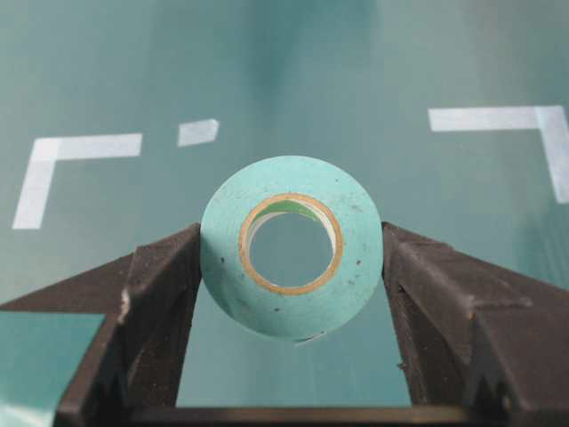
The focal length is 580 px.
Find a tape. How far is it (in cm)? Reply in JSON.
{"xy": [308, 187], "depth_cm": 16.8}
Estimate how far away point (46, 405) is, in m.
0.079
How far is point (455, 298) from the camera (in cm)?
10.1
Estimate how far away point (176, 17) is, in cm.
43.7
